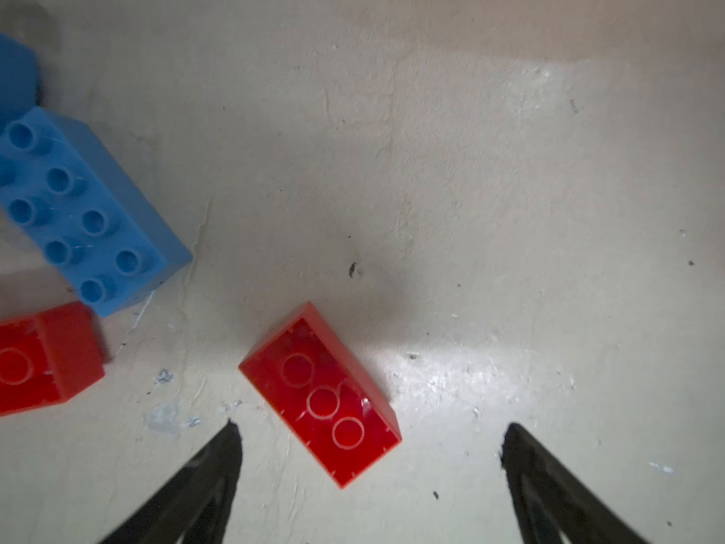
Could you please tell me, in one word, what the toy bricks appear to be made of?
Plastic
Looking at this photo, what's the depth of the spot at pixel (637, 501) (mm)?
163
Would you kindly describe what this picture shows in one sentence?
Red and blue toy building bricks lie on a scuffed, pale surface, with the two dark tips of a gripper visible at the bottom edge.
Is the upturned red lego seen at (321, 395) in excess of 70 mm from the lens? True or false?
True
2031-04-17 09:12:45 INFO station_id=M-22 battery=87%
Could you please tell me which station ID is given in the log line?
The station ID is M-22.
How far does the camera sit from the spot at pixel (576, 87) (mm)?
129
